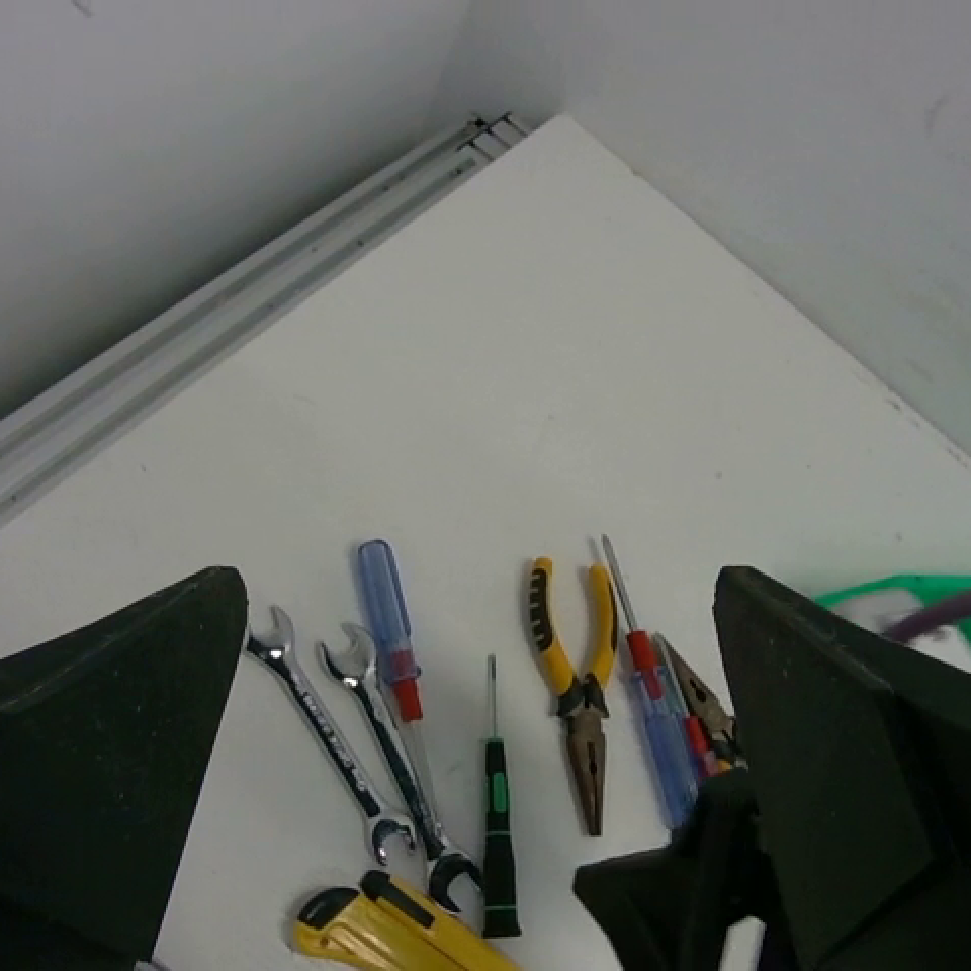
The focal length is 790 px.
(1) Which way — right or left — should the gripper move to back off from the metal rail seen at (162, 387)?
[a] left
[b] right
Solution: [b] right
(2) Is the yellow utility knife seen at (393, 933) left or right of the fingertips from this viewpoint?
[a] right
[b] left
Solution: [b] left
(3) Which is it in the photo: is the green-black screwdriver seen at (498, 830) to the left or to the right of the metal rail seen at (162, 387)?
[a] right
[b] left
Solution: [a] right
